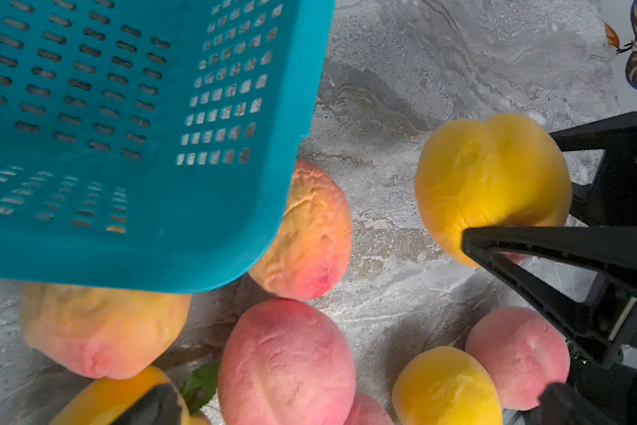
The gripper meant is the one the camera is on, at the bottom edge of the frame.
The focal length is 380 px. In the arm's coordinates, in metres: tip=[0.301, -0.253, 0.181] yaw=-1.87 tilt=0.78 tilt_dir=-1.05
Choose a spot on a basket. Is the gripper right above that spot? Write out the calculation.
Basket: at (306, 102)
Where the gripper would land: (206, 295)
Error right in the picture ~ 0.013 m
Error up in the picture ~ 0.089 m
Picture right, in the arm's axes = (cos(yaw), sin(yaw)) = (cos(-1.87), sin(-1.87)) = (-0.295, -0.956)
Picture up, in the arm's axes = (-sin(yaw), cos(yaw)) = (0.956, -0.295)
Move = error right * picture right + error up * picture up = 0.013 * (-0.295, -0.956) + 0.089 * (0.956, -0.295) = (0.081, -0.039) m
Goal = tip + move = (0.301, -0.253) + (0.081, -0.039) = (0.382, -0.292) m
Length of the move = sqrt(0.081**2 + (-0.039)**2) = 0.090 m
Lined up (within 0.02 m)? 0.090 >= 0.02, so no
